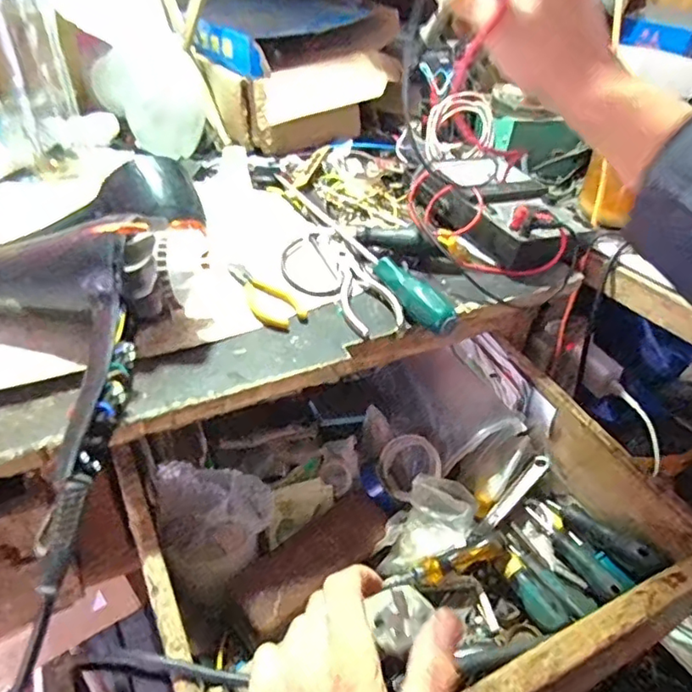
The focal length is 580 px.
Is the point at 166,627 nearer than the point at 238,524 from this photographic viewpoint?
Yes

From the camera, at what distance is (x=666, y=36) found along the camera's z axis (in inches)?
35.93

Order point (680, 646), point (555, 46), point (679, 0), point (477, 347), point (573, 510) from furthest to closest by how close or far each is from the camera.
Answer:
1. point (679, 0)
2. point (680, 646)
3. point (477, 347)
4. point (573, 510)
5. point (555, 46)

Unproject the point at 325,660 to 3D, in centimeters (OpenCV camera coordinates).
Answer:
(-1.0, 15.8, 29.1)

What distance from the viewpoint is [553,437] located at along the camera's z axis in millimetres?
557

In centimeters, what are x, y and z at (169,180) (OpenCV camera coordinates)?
(-15.2, -14.3, 49.7)

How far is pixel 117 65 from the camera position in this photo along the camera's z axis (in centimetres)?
66.5

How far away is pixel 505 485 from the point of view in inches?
21.56

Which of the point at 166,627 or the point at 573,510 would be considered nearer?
the point at 166,627

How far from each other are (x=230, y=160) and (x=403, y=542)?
1.505 ft

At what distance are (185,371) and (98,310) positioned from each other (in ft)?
0.235

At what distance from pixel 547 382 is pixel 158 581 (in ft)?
1.253

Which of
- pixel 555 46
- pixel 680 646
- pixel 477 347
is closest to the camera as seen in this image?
pixel 555 46

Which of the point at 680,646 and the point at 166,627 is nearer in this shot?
the point at 166,627

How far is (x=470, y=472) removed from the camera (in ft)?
1.810

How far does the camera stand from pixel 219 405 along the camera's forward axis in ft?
1.322

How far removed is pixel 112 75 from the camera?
0.676 meters

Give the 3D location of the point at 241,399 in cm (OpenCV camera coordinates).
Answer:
(-7.4, 3.7, 40.8)

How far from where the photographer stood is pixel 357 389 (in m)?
0.598

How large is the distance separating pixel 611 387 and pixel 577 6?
41.7 cm

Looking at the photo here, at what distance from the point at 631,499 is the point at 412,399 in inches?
8.42

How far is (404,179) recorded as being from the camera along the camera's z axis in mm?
645

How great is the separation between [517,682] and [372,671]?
0.115 metres
